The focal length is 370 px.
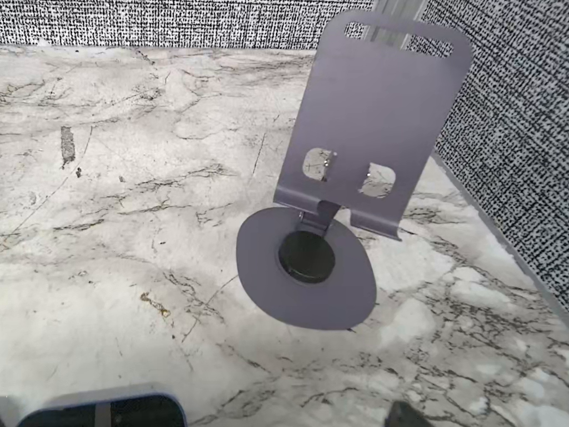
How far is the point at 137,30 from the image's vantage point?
15.23 inches

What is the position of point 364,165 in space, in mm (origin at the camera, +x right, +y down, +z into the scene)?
(34, -20, 185)

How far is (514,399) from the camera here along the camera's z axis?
0.217m

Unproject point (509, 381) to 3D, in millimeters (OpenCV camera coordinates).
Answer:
(107, 79, 222)

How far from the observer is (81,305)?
0.176m

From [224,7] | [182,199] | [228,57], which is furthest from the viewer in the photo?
[224,7]

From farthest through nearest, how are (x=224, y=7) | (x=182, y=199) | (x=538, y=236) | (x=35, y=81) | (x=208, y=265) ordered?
1. (x=224, y=7)
2. (x=538, y=236)
3. (x=35, y=81)
4. (x=182, y=199)
5. (x=208, y=265)

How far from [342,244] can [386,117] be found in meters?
0.093

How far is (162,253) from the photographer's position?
210mm

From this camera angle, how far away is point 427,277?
25.4 cm

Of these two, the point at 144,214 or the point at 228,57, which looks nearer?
the point at 144,214

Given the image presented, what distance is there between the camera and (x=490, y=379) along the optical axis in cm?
22.0

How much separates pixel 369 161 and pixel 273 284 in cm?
8.1

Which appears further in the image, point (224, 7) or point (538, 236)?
point (224, 7)

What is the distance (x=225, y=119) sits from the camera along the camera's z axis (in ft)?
1.022

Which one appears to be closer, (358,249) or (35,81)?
(358,249)

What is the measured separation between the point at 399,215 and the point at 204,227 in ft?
0.360

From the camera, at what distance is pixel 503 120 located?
0.378 metres

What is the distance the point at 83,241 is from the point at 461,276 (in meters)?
0.230

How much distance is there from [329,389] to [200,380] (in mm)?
62

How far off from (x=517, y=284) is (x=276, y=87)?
0.754 feet

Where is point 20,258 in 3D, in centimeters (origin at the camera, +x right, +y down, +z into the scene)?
(-14.7, 2.4, 18.0)

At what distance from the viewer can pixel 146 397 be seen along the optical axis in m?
0.150
